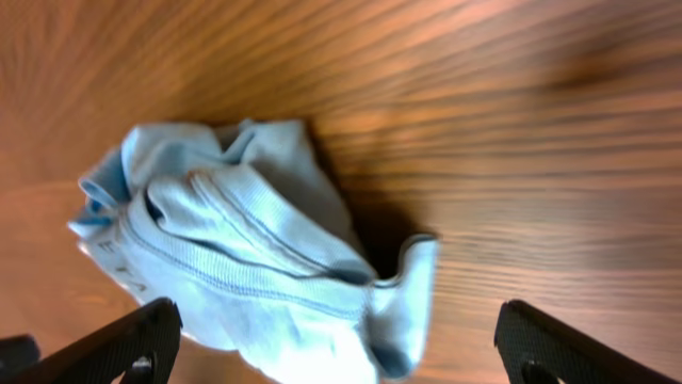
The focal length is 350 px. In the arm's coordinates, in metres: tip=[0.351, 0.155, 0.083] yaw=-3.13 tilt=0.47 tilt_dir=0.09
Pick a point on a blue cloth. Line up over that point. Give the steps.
Blue cloth: pixel (211, 222)
Spot straight below the gripper: (425, 185)
Gap right in the picture ~ -0.073 m
Gap up in the picture ~ -0.004 m
Picture right, in the arm's axes = (cos(yaw), sin(yaw)) = (cos(-3.13), sin(-3.13)) = (-1.000, -0.012)
Picture up, in the arm's axes = (-sin(yaw), cos(yaw)) = (0.012, -1.000)
Move = gap right * picture right + gap up * picture up = -0.073 * (-1.000, -0.012) + (-0.004) * (0.012, -1.000) = (0.073, 0.005) m
Target = tip + move = (0.351, 0.155) + (0.073, 0.005) = (0.424, 0.160) m
Distance to move = sqrt(0.073**2 + 0.005**2) = 0.073 m
Lined up to begin with (within 0.02 m)? 0.073 >= 0.02, so no
